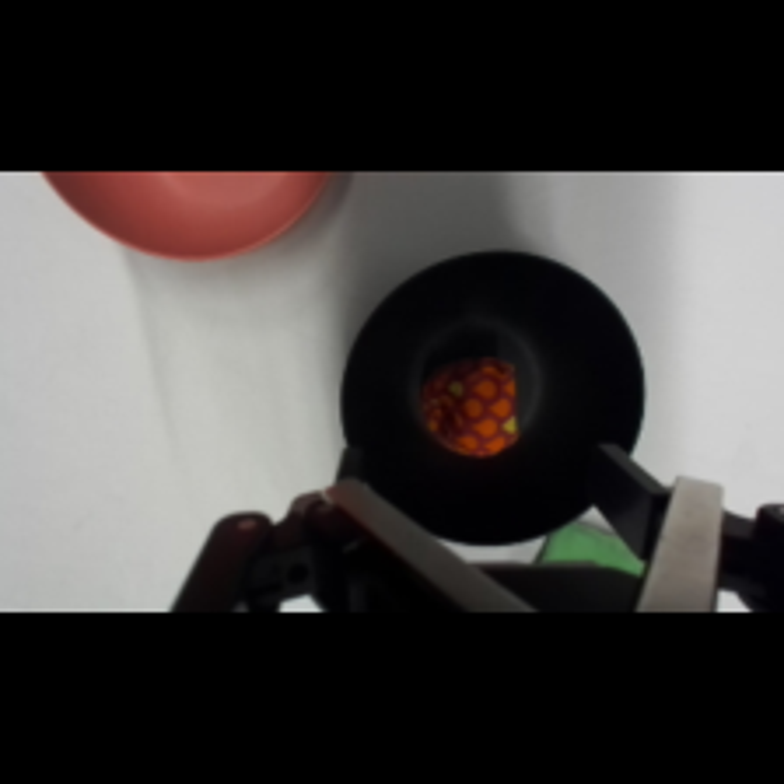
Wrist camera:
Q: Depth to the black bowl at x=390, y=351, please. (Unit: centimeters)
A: 27.7 centimeters.
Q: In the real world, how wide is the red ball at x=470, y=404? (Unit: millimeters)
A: 63 millimeters.
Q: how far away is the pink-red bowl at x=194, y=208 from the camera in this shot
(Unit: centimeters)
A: 27.9 centimeters.
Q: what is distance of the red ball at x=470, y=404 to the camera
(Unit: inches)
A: 11.0 inches.
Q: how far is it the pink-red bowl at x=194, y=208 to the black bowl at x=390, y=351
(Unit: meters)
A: 0.160 meters.
